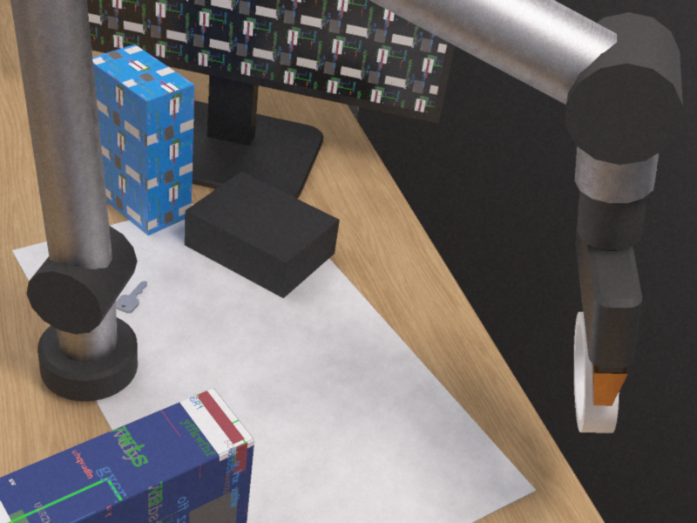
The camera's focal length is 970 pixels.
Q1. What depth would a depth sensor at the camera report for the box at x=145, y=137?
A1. The box at x=145, y=137 appears at a camera distance of 38.9 inches.

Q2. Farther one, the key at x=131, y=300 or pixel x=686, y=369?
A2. Of the pair the key at x=131, y=300 and pixel x=686, y=369, the one farther out is pixel x=686, y=369.

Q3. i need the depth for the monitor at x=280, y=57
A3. Looking through the camera, the monitor at x=280, y=57 is about 43.8 inches away.

